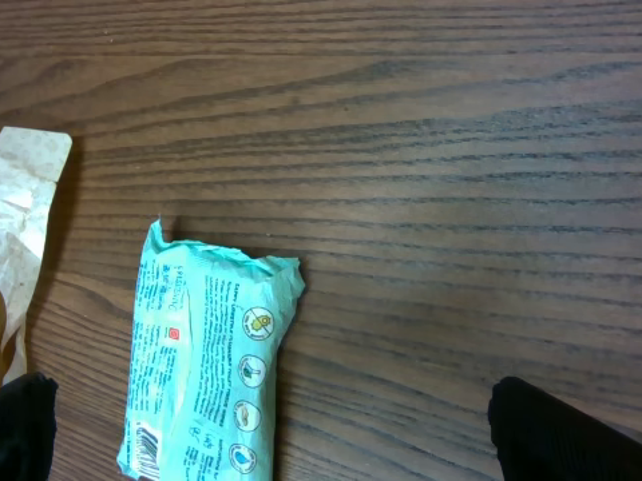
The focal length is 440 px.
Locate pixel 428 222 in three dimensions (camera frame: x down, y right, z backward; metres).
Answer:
(-0.007, 0.042, -0.174)

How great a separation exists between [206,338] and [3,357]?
133mm

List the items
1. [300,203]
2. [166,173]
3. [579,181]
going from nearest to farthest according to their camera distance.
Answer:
[579,181] < [300,203] < [166,173]

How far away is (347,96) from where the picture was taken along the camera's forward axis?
0.18 metres

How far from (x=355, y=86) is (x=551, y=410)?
0.466 feet

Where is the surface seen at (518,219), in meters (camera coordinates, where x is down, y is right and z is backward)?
(-0.008, 0.072, -0.165)

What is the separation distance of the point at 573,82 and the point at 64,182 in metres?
0.24

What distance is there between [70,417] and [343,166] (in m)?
0.20

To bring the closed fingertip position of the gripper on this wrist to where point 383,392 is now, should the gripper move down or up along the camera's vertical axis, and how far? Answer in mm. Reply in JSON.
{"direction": "down", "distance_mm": 27}

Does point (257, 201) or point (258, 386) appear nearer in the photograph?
point (258, 386)

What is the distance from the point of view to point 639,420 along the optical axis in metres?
0.15

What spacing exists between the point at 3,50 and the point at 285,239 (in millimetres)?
216

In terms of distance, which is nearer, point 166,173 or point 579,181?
point 579,181

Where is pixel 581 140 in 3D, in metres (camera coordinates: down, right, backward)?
(-0.035, 0.091, -0.159)

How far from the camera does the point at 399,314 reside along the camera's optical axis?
17.7cm

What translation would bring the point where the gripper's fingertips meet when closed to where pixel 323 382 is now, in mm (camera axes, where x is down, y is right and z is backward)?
(26, 9, -92)

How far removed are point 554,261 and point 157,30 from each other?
0.21 meters

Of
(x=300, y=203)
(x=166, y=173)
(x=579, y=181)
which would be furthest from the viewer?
(x=166, y=173)

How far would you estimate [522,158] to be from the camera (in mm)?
164

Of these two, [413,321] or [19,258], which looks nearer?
[413,321]

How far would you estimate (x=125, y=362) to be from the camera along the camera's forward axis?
0.713ft

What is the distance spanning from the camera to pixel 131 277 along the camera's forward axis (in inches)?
8.50

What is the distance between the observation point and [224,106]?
7.87 inches

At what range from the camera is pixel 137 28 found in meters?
0.21

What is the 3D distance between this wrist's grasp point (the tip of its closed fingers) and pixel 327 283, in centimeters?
9.3

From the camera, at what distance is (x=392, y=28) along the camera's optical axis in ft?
0.58

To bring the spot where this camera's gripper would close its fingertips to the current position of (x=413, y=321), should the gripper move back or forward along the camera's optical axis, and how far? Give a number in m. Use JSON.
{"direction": "forward", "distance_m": 0.081}
